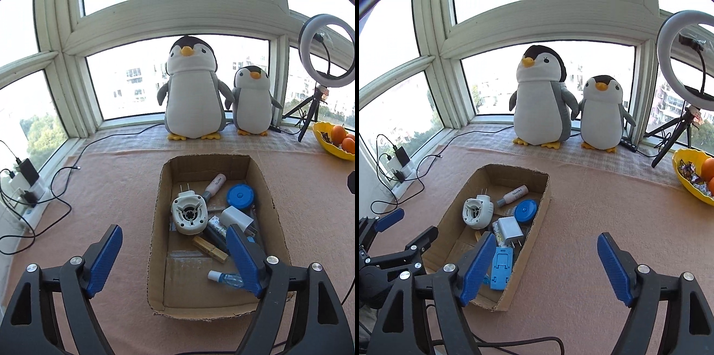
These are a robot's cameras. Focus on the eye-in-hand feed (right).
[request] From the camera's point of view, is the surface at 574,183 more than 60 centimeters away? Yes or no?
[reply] No.
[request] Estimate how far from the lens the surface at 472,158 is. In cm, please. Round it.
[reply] About 51 centimeters.
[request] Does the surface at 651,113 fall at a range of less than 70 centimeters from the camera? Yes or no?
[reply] Yes.
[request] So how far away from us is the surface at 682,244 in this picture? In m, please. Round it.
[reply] About 0.23 meters.
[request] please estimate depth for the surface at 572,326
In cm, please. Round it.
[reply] About 18 centimeters.
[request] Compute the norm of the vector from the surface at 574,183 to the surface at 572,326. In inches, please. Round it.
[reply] About 12 inches.
